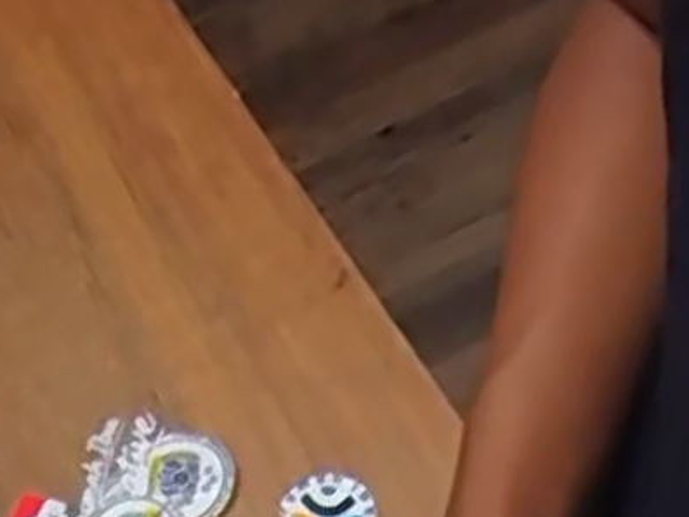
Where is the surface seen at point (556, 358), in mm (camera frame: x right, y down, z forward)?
(71, 34, 474)

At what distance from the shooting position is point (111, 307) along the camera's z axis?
2.789 feet

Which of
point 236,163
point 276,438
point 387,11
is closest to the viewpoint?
point 276,438

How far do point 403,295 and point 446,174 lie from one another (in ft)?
0.640

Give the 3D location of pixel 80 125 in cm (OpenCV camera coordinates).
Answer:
(-17.9, -9.1, 92.8)

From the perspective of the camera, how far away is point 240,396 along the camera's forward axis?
0.812 metres

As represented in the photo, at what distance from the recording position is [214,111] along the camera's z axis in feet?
3.065

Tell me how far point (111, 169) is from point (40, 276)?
9.2cm

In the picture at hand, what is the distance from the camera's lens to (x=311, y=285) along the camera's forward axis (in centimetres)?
85.0

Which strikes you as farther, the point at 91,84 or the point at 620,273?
the point at 91,84

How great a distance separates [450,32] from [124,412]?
1.252 meters

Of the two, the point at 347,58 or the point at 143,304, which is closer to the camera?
the point at 143,304

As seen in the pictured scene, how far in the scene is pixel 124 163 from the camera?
2.989 ft

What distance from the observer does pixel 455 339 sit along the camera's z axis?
5.485 feet

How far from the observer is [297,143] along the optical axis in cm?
185.9

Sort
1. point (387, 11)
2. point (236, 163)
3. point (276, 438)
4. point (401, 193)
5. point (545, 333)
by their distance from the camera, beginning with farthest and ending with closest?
point (387, 11) → point (401, 193) → point (236, 163) → point (276, 438) → point (545, 333)

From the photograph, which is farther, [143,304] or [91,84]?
[91,84]

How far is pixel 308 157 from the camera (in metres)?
1.841

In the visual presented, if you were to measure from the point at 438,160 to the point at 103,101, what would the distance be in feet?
3.104

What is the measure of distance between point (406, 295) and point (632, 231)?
124.0 centimetres

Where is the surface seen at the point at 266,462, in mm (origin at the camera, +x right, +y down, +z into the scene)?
(-45, 117, 785)

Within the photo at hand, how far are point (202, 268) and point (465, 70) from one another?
1119mm

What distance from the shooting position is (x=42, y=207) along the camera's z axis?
892 millimetres
